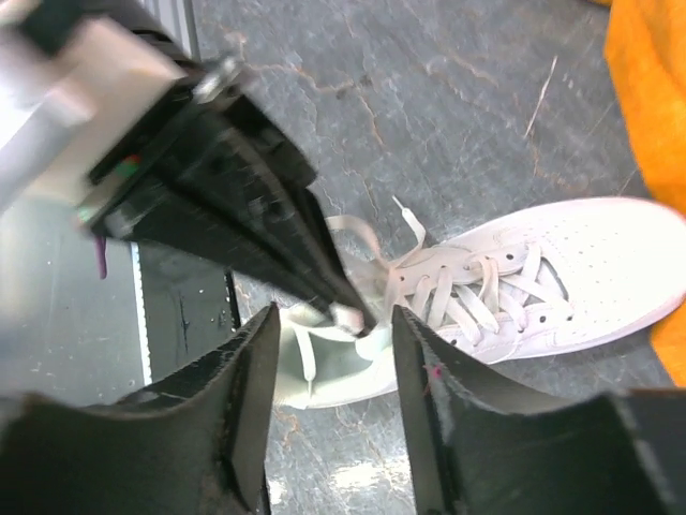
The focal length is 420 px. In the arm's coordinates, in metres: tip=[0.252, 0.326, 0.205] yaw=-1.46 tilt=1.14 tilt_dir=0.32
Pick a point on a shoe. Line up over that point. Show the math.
Shoe: at (561, 278)
Going straight down, the gripper lands at: (442, 337)
Offset right in the image ≈ 0.080 m
Offset up in the image ≈ 0.026 m
Image right, in the arm's axes = (cos(yaw), sin(yaw)) = (cos(-1.46), sin(-1.46)) = (0.111, -0.994)
Image up, in the arm's axes = (-sin(yaw), cos(yaw)) = (0.994, 0.111)
Move = offset right * image right + offset up * image up = 0.080 * (0.111, -0.994) + 0.026 * (0.994, 0.111) = (0.035, -0.077) m
Goal = tip + move = (0.252, 0.326) + (0.035, -0.077) = (0.287, 0.249) m
Distance to move = sqrt(0.035^2 + (-0.077)^2) = 0.085 m
Lined up already (within 0.02 m)? 0.085 >= 0.02, so no
